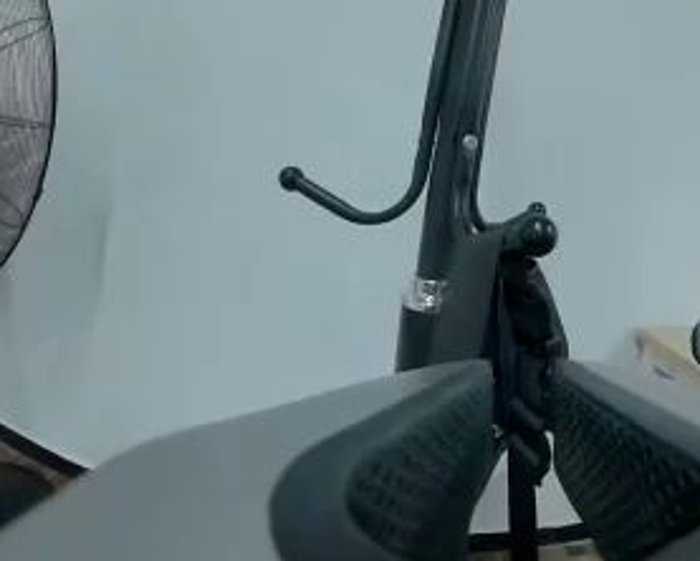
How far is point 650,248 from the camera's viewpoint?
801 mm

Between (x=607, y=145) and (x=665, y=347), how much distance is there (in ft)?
1.775

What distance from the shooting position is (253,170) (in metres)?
0.896

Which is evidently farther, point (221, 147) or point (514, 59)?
point (221, 147)

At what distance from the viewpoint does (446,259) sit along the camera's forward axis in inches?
11.87

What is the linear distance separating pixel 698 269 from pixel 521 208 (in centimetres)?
59.9

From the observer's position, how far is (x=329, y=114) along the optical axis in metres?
0.842

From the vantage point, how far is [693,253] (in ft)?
2.576

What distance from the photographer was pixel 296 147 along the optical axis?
870 mm

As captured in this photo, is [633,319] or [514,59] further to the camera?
[633,319]

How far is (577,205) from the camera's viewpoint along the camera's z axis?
80.5cm

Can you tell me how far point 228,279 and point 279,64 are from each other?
0.496 metres

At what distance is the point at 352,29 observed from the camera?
78.8cm

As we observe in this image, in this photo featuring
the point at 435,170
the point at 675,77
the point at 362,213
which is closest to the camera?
the point at 435,170

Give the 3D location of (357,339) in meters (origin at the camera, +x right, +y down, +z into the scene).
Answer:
(0.015, 0.138, 0.951)

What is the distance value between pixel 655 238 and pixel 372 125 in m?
0.800

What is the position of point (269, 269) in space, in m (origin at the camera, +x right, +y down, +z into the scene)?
(-0.183, -0.023, 0.941)
